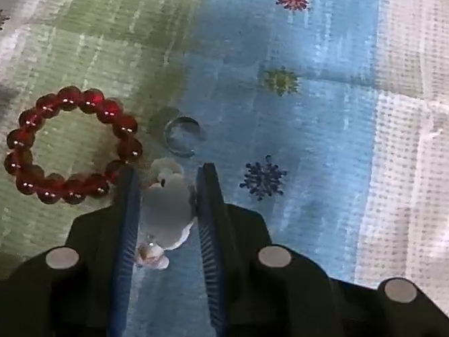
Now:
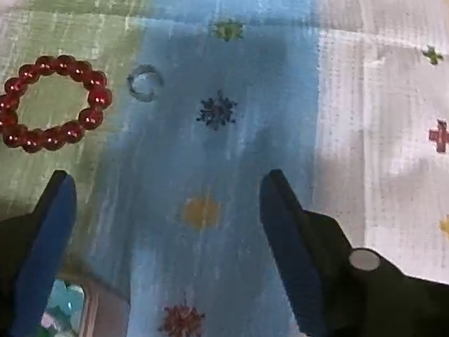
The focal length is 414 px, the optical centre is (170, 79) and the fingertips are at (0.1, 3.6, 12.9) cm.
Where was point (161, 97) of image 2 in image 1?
[202, 154]
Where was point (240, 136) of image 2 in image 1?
[286, 210]
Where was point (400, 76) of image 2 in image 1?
out of view
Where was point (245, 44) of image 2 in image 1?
[299, 101]
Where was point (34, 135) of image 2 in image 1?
[52, 184]
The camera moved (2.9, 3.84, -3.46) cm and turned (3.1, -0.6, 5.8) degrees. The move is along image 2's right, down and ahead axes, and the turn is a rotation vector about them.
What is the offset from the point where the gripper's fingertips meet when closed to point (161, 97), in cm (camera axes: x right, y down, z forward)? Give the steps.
Match in image 1: (202, 154)
Lens distortion: small
Without the rotation = (202, 154) rotated by (-3.1, 0.6, -5.8) degrees = (215, 174)
Parallax in y = 174 - 97 = 77 px
Pixels from centre = 174 - 79 = 95 px
Depth = (focal length × move down - pixels from centre × move ahead) / parallax = (414 × 3.84 - 95 × (-3.46)) / 77 = (1589.76 - (-328.7)) / 77 = 1918.46 / 77 = 24.9 cm
Right of the camera = (x - centre x) × depth / focal length = (161 - 170) × 24.9 / 414 = -0.5 cm
Down from the camera = (y - centre y) × depth / focal length = (97 - 79) × 24.9 / 414 = 1.1 cm
Offset = (right, down, depth) - fingertips = (-0.5, 1.1, 24.9) - (0.1, 3.6, 12.9) = (-0.6, -2.5, 12.0) cm
Between the fingers? no
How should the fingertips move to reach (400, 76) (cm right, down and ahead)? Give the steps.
Match in image 1: out of view, so can't triangulate
Depth by eye ≈ 23.2 cm
Right of the camera ≈ 14.5 cm
Down from the camera ≈ -0.2 cm
Offset = (right, down, depth) - fingertips = (14.5, -0.2, 23.2) - (0.1, 3.6, 12.9) = (14.4, -3.8, 10.3) cm
Between the fingers? no
